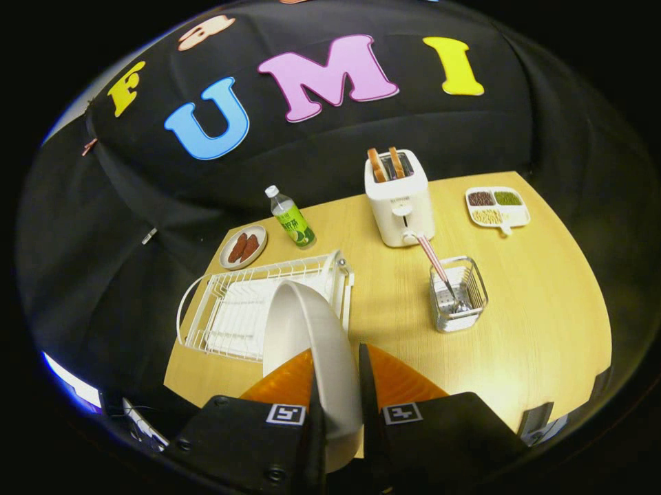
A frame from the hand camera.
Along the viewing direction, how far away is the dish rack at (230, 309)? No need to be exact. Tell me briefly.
Roughly 55 cm from the viewpoint.
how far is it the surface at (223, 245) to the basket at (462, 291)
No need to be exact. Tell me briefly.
Roughly 85 cm.
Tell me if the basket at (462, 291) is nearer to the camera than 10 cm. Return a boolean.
False
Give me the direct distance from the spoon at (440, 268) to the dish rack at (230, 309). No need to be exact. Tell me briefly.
That's roughly 52 cm.
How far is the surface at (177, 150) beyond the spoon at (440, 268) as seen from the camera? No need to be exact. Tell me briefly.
Around 33 cm deeper.
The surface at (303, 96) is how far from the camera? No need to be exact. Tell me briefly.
Somewhere near 51 cm.
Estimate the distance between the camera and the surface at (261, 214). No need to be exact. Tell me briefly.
Estimated at 89 cm.
